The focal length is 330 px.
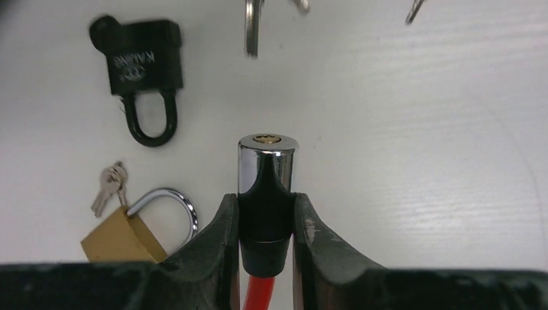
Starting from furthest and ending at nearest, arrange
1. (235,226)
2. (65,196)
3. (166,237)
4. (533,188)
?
(65,196) > (166,237) > (533,188) > (235,226)

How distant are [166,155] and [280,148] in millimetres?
159

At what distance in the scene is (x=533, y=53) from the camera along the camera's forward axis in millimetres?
201

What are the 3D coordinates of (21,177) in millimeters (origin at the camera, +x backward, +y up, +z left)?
(-293, -20, 227)

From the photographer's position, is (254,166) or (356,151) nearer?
(254,166)

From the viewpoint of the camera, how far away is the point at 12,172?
0.968 feet

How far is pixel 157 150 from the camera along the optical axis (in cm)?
26.0

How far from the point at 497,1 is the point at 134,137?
26.2 centimetres

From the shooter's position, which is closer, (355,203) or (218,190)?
(355,203)

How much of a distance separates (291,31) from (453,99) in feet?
0.38

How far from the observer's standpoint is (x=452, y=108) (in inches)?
8.35

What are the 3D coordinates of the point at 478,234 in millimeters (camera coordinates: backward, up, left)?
(-213, -52, -133)

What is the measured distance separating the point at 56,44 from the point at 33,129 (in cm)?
7.7

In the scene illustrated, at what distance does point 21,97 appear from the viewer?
0.29 metres

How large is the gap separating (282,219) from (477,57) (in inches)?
6.69

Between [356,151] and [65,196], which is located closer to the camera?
[356,151]

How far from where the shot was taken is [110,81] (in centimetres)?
24.0

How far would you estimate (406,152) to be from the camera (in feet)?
0.72

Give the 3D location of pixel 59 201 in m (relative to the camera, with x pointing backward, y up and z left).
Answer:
(-0.285, -0.041, 0.187)

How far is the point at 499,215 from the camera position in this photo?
20.9 centimetres

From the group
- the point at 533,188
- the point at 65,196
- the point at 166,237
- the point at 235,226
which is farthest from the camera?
the point at 65,196

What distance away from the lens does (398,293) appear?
34mm

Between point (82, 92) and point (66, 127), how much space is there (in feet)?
0.11
